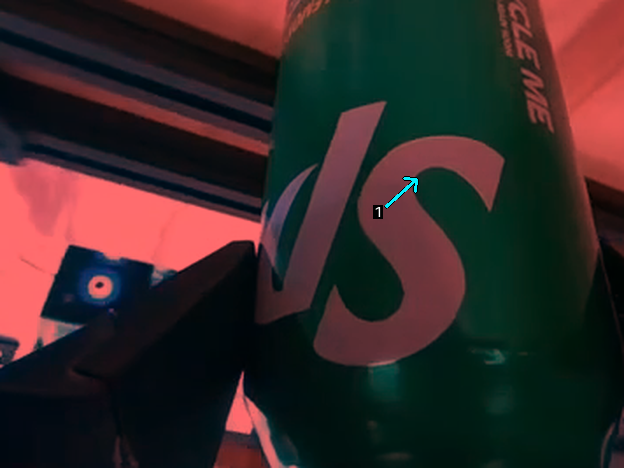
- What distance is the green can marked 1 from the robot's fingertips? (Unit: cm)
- 2.9 centimetres
